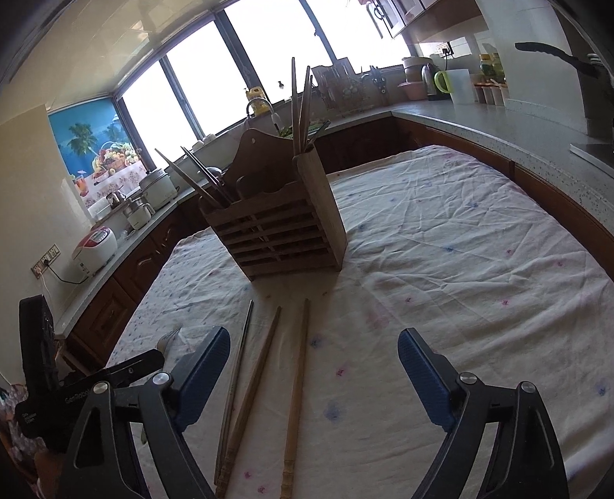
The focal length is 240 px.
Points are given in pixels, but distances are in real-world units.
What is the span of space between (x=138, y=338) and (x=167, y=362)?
15.0 cm

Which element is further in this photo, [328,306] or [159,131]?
[159,131]

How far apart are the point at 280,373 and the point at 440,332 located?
144 millimetres

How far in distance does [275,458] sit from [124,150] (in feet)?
8.606

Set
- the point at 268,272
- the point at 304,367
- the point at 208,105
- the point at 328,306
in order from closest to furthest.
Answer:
the point at 304,367 < the point at 328,306 < the point at 268,272 < the point at 208,105

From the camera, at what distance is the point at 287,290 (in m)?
0.287

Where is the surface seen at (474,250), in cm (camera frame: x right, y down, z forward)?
(17.8, -0.2, 21.0)

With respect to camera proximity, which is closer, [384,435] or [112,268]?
[384,435]

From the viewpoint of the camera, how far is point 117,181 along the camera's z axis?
1592 millimetres

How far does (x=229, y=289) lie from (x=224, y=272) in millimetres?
61

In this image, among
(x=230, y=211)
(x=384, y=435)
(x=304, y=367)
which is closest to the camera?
(x=384, y=435)

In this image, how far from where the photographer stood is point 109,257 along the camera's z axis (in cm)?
103.8

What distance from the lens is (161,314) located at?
1.224ft

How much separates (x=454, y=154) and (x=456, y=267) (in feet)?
1.105

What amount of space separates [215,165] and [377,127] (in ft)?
4.461

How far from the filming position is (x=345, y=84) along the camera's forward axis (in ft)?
4.106

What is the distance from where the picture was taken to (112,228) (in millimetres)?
1353

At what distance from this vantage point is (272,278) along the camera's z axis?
0.321 metres

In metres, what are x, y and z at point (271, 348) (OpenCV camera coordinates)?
(-0.036, 0.098, 0.222)

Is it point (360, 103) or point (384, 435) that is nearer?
point (384, 435)

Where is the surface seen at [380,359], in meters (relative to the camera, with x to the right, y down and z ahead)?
(0.058, 0.086, 0.169)

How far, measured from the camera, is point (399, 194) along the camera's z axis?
0.370m

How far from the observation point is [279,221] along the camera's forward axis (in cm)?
26.3
